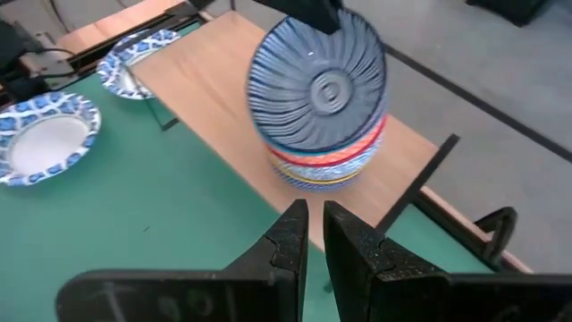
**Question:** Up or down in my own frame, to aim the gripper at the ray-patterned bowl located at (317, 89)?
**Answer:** up

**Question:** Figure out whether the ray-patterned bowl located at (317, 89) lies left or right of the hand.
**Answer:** right

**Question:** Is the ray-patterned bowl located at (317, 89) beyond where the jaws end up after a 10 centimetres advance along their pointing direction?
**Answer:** yes

